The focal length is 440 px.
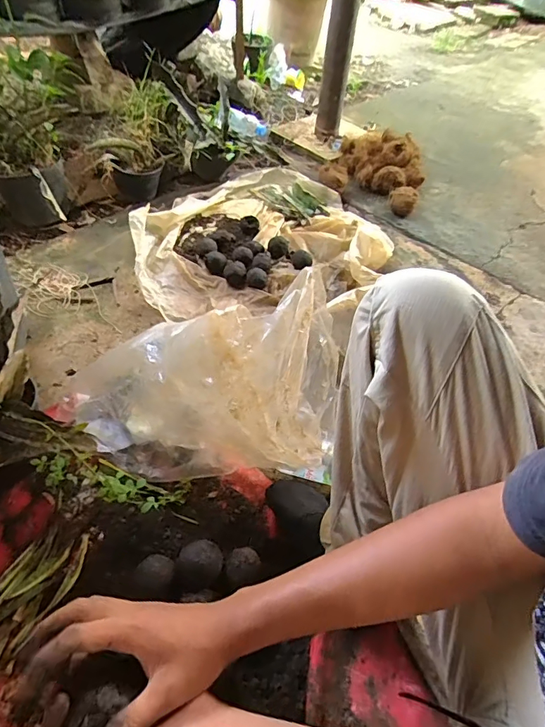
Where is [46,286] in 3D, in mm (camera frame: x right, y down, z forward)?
(-504, -172, 975)

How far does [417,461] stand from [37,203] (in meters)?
1.200

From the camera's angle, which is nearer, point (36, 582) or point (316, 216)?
point (36, 582)

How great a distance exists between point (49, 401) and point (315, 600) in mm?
639

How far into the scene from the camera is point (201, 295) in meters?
1.000

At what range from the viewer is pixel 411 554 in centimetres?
34.2

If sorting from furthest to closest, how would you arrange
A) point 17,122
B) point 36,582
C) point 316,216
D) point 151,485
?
point 316,216
point 17,122
point 151,485
point 36,582

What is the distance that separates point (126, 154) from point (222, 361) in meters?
0.905

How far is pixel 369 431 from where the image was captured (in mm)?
456

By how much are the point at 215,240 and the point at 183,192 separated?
0.342m

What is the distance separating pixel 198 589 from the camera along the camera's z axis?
567 mm

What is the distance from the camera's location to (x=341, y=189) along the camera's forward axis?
1316 mm

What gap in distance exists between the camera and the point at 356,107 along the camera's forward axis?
6.474 feet

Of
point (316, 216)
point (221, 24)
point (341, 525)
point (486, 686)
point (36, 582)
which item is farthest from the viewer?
point (221, 24)

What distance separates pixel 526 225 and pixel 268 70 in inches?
53.60

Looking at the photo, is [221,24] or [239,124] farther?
[221,24]

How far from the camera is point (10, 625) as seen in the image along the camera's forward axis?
552mm

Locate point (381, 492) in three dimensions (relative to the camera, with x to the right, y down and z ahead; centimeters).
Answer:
(12.1, 14.3, 48.9)

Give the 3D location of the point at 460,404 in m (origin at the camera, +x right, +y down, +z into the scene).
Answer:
(0.170, 0.037, 0.396)

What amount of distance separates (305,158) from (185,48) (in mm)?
770

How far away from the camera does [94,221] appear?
1.184 m

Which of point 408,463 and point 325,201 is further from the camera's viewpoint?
point 325,201

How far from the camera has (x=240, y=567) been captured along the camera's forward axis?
1.894 feet
